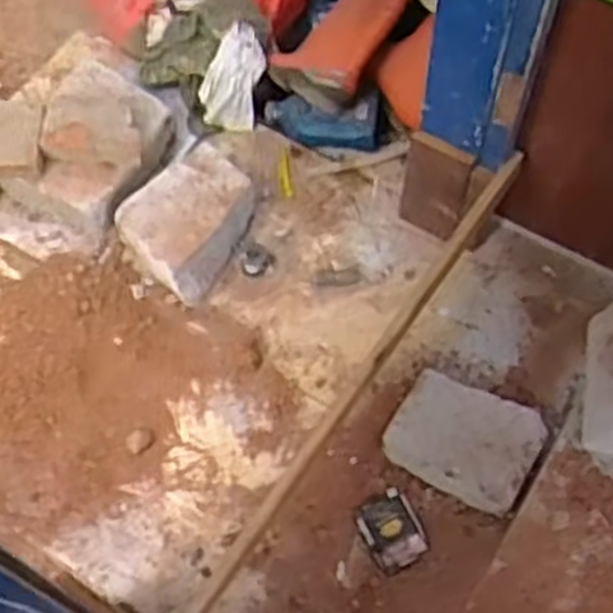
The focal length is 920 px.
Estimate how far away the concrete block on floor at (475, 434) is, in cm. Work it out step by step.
Opposite edges: (399, 405), (529, 473)
Physical size ~ 21.2 cm
Apparent size = sqrt((529 - 399)**2 + (473 - 405)**2) = 147 px
Depth = focal length * physical size / apparent size = 920 * 21.2 / 147 = 132.7 cm
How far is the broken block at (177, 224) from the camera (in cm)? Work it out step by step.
Opposite edges: (234, 164), (144, 269)
Physical size ~ 22.1 cm
Apparent size = sqrt((234 - 144)**2 + (269 - 164)**2) = 138 px
Depth = focal length * physical size / apparent size = 920 * 22.1 / 138 = 147.3 cm
